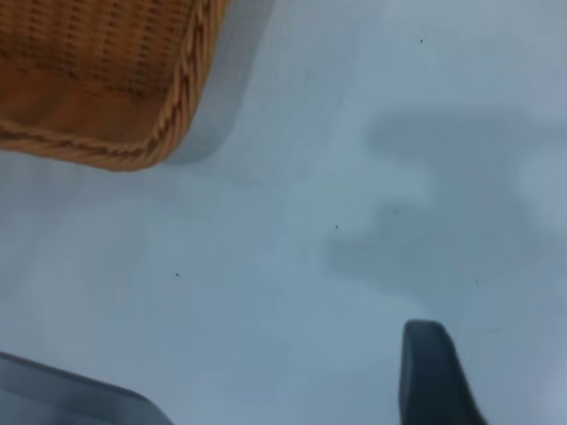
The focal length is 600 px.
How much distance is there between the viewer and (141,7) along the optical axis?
363 millimetres

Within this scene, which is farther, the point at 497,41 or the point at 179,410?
the point at 179,410

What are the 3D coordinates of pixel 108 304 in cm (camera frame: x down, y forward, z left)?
(6.1, 40.0, 11.5)

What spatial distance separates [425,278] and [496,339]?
58 millimetres

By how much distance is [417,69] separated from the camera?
0.36m

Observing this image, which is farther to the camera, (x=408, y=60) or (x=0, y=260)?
(x=0, y=260)

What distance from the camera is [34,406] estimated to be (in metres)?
0.41

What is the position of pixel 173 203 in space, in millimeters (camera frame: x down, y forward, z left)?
(-6, 388, 71)

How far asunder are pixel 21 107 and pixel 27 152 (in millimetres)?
39

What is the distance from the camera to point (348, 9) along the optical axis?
36.5 cm

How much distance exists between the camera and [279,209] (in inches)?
15.05

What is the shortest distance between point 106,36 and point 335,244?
18.8 cm

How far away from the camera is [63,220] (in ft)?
1.30

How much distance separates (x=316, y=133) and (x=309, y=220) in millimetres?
55

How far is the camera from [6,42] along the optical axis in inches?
14.63

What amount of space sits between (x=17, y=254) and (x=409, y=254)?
0.836 feet

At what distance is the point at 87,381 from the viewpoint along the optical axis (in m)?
0.41

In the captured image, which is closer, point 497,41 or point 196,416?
point 497,41

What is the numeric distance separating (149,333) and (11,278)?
99 millimetres

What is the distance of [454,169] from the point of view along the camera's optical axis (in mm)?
370

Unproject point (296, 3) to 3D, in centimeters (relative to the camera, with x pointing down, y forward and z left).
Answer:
(-12.7, 36.7, -0.8)
